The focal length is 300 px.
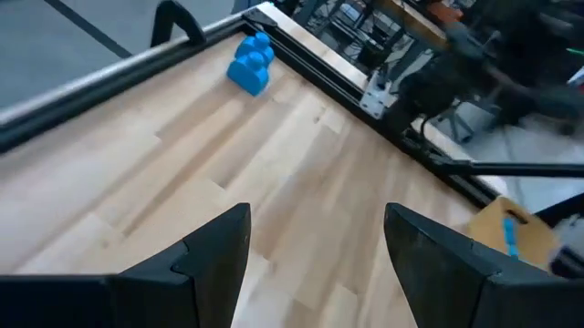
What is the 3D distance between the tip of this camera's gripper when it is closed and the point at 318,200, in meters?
0.324

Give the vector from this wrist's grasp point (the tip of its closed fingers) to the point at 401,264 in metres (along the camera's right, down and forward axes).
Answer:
(0.024, 0.012, -0.017)

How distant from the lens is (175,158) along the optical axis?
1.193 ft

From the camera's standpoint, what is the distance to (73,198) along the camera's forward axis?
28.6 cm

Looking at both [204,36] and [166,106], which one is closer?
[166,106]

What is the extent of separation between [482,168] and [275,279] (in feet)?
1.564

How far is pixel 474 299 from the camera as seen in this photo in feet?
0.204

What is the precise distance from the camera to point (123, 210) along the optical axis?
11.87 inches

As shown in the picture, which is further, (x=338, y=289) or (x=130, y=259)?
(x=338, y=289)

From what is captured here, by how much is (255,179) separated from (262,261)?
0.111 meters

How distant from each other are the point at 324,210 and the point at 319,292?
0.380ft

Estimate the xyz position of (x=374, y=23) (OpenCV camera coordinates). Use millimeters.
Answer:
(695, -1238, 2535)

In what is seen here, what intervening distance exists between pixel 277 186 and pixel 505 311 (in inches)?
14.30

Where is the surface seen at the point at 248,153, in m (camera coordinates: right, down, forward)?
(-0.065, -0.019, 0.422)

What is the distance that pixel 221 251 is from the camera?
0.241ft

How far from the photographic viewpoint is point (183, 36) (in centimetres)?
47.9

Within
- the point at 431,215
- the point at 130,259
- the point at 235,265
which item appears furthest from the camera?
the point at 431,215

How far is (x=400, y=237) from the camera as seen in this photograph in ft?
0.305

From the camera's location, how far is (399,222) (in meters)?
0.093

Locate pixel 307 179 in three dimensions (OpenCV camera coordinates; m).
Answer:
(0.021, 0.019, 0.448)

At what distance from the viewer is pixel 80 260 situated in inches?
10.29

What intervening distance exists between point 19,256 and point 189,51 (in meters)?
0.349

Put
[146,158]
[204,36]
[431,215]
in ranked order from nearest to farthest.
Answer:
[146,158], [204,36], [431,215]

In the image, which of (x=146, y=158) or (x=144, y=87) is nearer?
(x=146, y=158)

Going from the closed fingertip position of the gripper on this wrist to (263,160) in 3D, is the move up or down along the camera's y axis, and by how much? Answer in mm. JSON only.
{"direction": "up", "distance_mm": 27}

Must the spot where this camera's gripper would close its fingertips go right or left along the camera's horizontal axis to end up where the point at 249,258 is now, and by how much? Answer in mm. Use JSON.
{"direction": "left", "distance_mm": 61}

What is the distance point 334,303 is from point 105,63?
1.678 meters
